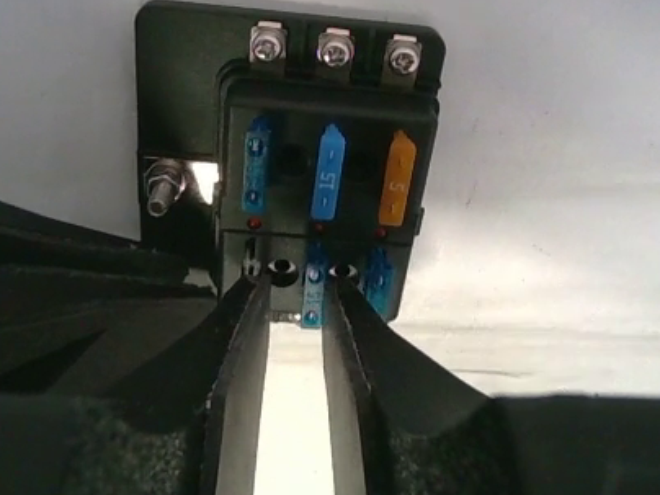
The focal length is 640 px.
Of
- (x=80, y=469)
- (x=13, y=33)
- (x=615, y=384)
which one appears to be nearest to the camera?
(x=80, y=469)

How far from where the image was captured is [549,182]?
16.8 cm

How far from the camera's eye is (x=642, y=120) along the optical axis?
0.159 meters

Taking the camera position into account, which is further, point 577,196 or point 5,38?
point 577,196

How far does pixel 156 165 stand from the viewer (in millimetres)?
153

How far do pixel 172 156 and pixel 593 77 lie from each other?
10.3 cm

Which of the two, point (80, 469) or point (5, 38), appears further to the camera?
point (5, 38)

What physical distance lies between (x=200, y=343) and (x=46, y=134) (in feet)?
0.281

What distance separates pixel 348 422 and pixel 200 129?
0.081 meters

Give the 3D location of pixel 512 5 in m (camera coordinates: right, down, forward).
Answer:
(0.041, -0.054, 0.142)

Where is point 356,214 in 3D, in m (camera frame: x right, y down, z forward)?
(0.006, -0.008, 0.146)

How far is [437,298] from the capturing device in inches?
7.37

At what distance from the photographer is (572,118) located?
158 mm

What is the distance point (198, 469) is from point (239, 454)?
41mm

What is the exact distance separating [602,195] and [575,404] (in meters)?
0.149

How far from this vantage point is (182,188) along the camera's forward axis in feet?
0.511

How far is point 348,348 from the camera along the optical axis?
4.04 inches

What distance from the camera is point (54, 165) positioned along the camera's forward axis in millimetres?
159

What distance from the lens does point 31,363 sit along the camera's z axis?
0.379 feet

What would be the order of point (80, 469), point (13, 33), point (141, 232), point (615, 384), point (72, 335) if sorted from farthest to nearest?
1. point (615, 384)
2. point (141, 232)
3. point (13, 33)
4. point (72, 335)
5. point (80, 469)

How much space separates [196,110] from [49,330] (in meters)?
0.061

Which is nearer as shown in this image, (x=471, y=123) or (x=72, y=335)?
(x=72, y=335)

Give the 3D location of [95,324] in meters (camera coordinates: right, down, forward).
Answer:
(-0.045, 0.015, 0.123)
